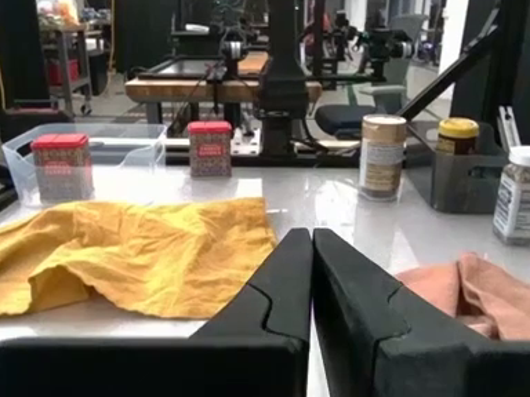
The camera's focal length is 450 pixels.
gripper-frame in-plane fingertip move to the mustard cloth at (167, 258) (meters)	left by 0.12 / down by 0.18
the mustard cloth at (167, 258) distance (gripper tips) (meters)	0.37
